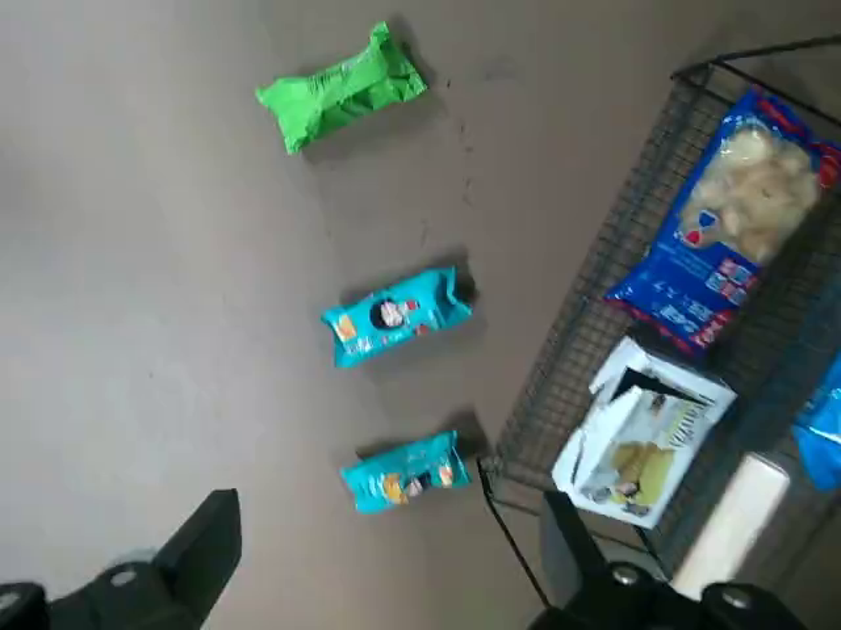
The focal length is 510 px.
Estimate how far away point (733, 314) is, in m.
0.426
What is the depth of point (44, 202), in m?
0.444
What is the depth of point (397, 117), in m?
0.430
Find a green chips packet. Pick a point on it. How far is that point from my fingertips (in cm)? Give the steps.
Where the fingertips would meet: pixel (394, 495), depth ≈ 15.6 cm
Green chips packet: pixel (310, 105), depth ≈ 39.2 cm
Forward = object depth - fingertip depth = 39.2 - 15.6 = 23.6 cm
Right of the fingertips ≈ -7.8 cm
Down from the fingertips ≈ -21.9 cm
Distance = √(forward² + right² + down²) = √(23.6² + (-7.8)² + (-21.9)²) = 33.1 cm
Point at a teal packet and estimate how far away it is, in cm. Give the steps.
Location: (384, 482)
Edges: (351, 490), (459, 457)
Apparent size = √((459 - 351)² + (490 - 457)²) = 113 px
True size ≈ 10.9 cm
Distance = focal length · true size / apparent size = 510 · 10.9 / 113 = 49.2 cm
